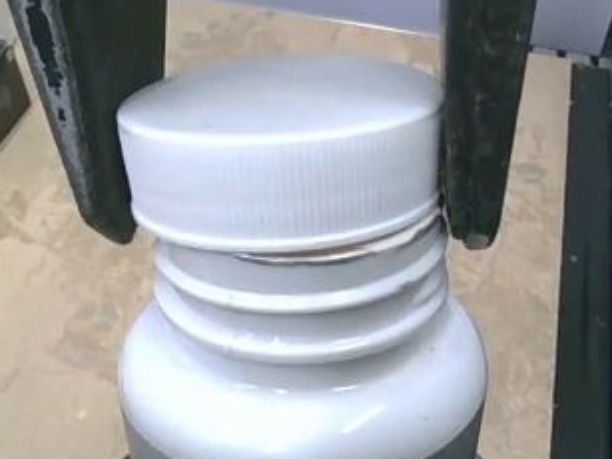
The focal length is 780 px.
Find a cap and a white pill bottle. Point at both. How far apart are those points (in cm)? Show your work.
Cap: at (268, 154), depth ≈ 7.6 cm
White pill bottle: at (304, 368), depth ≈ 8.8 cm
Gap in the image plane ≈ 2.2 cm
Depth gap = 8.8 − 7.6 = 1.2 cm
Distance = √(gap in the image plane² + depth gap²) = √(2.2² + 1.2²) = 2.5 cm
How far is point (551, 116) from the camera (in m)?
0.616
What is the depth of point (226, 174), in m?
0.077
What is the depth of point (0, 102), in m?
0.551
